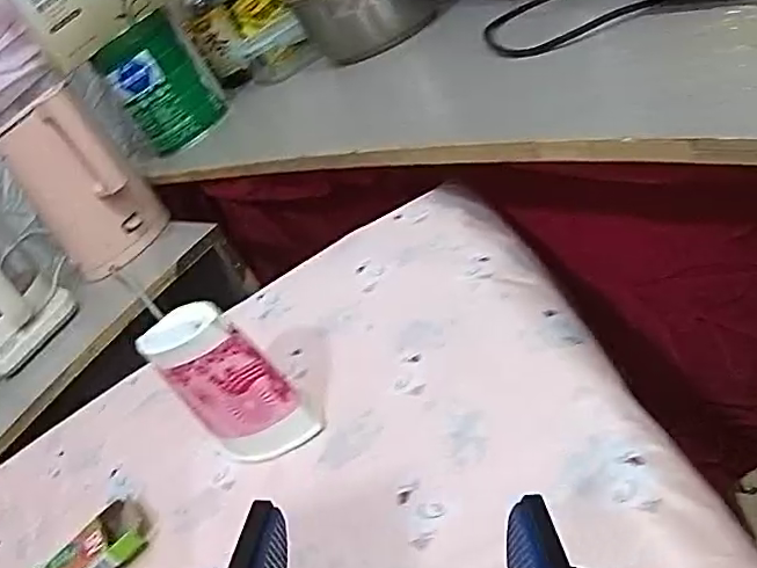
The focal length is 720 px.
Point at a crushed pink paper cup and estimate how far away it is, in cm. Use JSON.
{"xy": [219, 373], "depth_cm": 35.9}
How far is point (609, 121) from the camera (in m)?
0.422
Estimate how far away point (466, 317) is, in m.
0.390
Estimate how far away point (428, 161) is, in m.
0.536
